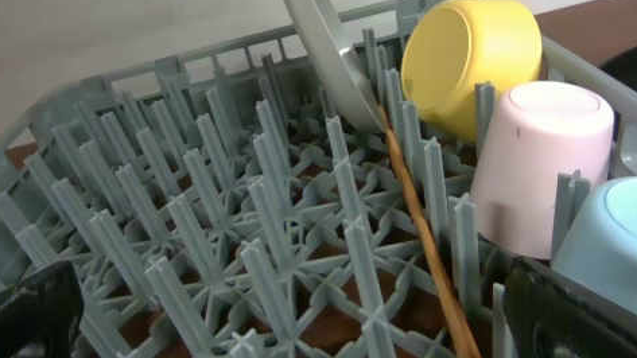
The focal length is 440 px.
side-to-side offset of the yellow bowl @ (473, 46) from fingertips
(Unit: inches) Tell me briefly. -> The lateral offset of the yellow bowl @ (473, 46) from the gripper fingertips is 4.9 in right.
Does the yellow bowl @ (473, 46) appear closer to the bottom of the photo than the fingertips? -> No.
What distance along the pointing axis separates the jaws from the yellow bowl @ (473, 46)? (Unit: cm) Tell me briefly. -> The along-axis distance from the fingertips to the yellow bowl @ (473, 46) works out to 22.8 cm.
